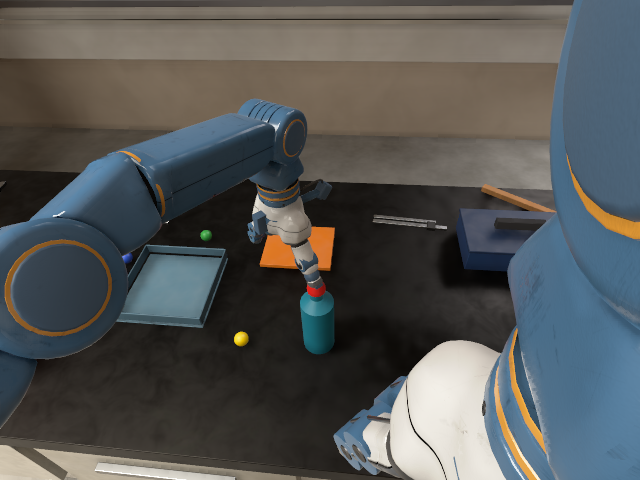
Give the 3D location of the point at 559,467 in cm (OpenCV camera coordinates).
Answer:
(3.8, 3.6, 6.5)

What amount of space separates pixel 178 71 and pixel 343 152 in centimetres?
134.4

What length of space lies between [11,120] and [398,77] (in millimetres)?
3202

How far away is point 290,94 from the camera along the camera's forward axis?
2987 millimetres

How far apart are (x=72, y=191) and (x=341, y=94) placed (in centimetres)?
284.9

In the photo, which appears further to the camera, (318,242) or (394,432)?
(318,242)

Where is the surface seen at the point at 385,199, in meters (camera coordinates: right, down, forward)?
(0.204, -0.126, 1.253)

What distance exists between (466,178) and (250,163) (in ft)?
8.29

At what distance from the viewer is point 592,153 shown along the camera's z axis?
0.161ft

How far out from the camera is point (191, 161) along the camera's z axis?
37.0cm

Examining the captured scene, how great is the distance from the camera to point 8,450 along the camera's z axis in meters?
0.87

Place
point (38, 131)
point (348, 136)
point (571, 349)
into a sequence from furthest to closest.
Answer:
point (38, 131), point (348, 136), point (571, 349)

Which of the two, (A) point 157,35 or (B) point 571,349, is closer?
(B) point 571,349

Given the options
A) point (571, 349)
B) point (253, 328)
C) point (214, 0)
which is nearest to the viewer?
point (571, 349)

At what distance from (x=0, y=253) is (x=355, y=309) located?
779 millimetres

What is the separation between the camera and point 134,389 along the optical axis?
0.83 meters

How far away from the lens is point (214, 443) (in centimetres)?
74.9

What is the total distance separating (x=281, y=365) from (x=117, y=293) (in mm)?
605

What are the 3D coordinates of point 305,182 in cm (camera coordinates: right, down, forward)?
(-4.8, -19.0, 133.0)

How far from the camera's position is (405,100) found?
2.93 meters

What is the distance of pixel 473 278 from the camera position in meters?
1.01

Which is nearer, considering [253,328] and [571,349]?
[571,349]

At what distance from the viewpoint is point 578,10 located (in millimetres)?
63
